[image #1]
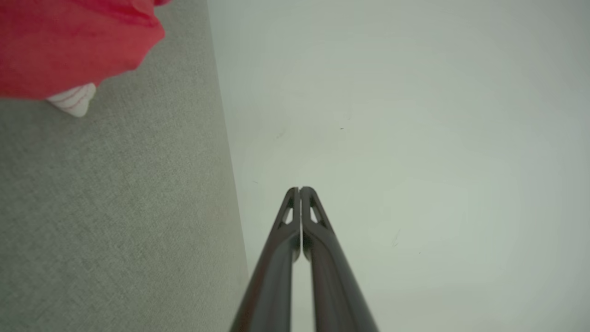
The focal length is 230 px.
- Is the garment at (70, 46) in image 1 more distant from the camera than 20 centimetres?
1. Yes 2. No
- 2
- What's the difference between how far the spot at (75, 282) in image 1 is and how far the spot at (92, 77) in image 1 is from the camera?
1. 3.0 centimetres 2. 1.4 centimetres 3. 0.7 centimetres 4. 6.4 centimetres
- 1
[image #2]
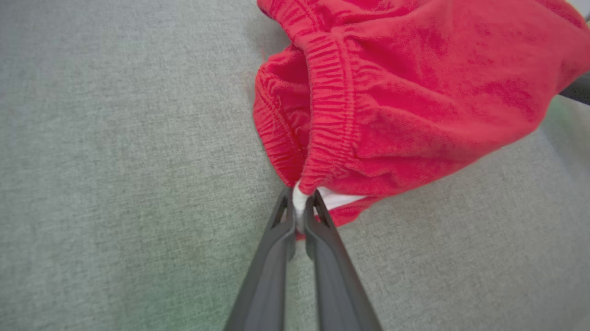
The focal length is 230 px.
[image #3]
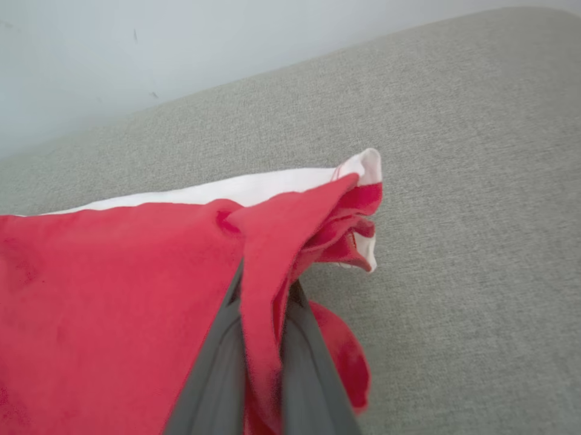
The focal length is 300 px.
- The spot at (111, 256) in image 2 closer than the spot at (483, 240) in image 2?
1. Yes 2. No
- 1
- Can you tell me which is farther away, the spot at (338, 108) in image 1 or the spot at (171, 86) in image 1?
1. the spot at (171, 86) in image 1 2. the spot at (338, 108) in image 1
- 2
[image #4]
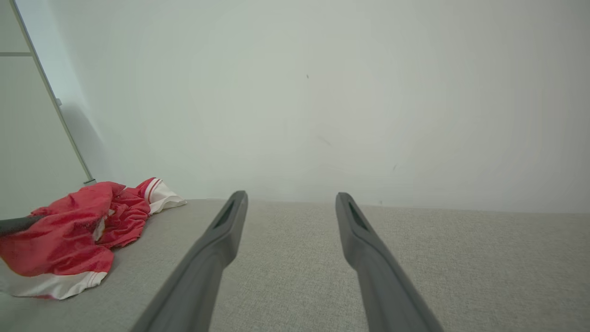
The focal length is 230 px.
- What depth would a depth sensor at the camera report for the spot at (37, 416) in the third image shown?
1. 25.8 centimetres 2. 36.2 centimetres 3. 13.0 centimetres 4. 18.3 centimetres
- 3
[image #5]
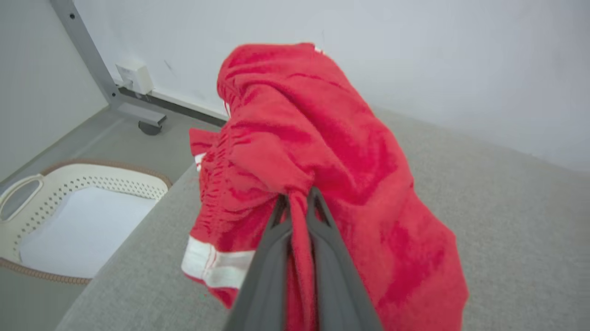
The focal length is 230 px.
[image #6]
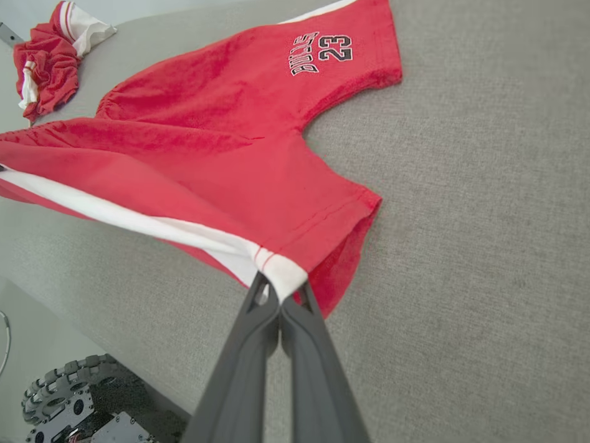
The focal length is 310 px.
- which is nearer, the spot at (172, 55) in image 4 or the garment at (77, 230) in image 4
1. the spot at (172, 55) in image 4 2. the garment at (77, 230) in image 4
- 2
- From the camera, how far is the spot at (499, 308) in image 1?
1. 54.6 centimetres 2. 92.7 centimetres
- 2
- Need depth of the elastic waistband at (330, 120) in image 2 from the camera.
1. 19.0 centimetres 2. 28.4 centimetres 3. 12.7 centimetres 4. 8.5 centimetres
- 4
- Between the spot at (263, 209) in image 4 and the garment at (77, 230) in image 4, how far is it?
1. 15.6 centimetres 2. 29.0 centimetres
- 2
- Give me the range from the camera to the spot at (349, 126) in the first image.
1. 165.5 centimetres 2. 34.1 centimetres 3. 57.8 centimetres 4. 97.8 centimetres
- 3
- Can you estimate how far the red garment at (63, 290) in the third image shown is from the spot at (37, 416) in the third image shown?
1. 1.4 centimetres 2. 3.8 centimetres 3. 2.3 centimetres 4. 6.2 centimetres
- 4
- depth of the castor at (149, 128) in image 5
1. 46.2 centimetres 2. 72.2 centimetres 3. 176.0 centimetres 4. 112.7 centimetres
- 2
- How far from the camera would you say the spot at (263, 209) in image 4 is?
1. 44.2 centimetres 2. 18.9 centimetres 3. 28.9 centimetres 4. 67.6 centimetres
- 1
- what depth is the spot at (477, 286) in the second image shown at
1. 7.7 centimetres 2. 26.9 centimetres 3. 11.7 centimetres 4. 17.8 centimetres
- 3
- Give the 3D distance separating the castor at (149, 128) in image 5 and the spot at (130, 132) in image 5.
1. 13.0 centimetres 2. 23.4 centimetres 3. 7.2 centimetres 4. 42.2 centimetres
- 3
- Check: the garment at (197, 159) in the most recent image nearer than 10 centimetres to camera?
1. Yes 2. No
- 2
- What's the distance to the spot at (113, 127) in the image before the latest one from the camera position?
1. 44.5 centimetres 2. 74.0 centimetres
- 2
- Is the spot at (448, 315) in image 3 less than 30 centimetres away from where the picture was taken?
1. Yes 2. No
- 1
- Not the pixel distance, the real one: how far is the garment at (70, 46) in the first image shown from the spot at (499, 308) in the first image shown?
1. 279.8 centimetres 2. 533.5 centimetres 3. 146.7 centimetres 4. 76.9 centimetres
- 3
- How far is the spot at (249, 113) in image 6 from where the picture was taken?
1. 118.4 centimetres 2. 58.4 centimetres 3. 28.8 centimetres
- 3
